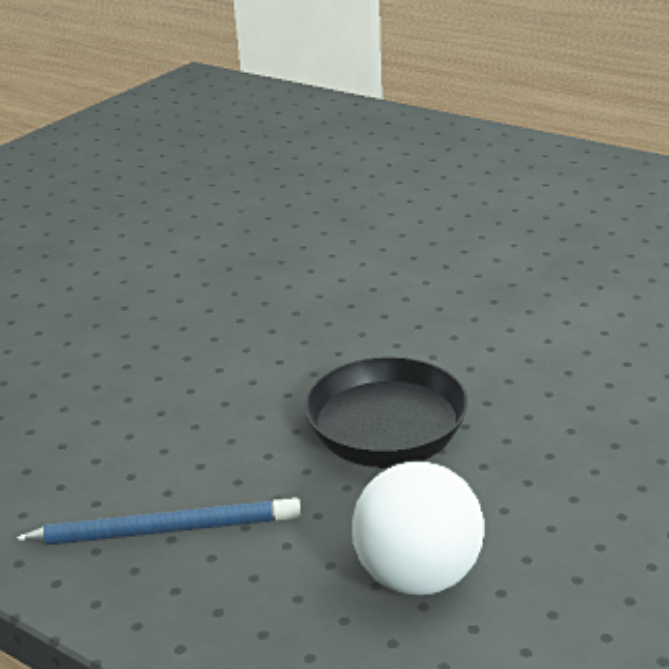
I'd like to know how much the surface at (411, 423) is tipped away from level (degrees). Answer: Approximately 0°
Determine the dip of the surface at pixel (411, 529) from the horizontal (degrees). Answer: Approximately 50°
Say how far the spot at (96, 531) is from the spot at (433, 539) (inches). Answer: Approximately 7 in
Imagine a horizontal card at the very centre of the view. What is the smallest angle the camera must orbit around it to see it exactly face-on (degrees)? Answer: Approximately 59°
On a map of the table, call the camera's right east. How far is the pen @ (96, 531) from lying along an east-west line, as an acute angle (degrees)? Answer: Approximately 5°
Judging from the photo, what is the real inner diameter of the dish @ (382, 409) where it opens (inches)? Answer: Approximately 3 in
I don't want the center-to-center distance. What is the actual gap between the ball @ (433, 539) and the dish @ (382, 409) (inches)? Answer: Approximately 2 in
